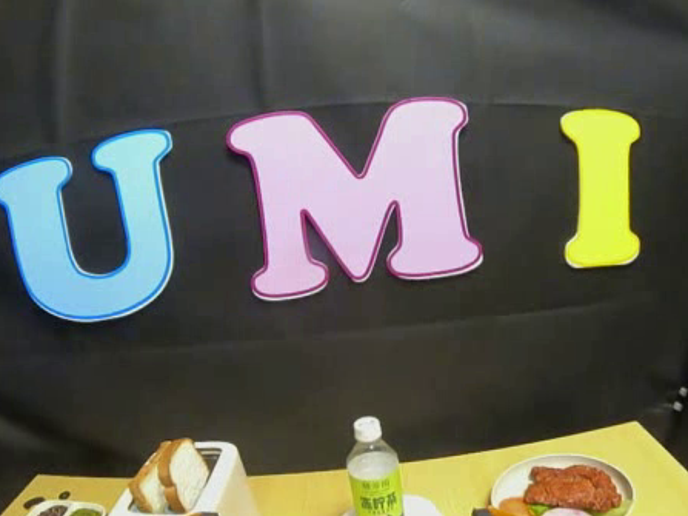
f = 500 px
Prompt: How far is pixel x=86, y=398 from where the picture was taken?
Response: 0.793 metres.

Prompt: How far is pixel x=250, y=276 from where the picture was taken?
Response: 0.769 metres.

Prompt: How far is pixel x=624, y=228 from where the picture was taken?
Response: 0.771 metres.

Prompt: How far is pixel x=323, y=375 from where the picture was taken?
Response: 0.792 metres.

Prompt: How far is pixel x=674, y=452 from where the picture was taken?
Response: 0.841 metres.

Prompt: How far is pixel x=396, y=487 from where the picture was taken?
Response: 0.515 metres.

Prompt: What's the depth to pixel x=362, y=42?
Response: 0.724 metres.

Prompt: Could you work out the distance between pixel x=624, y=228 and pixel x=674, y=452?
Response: 0.583 metres.

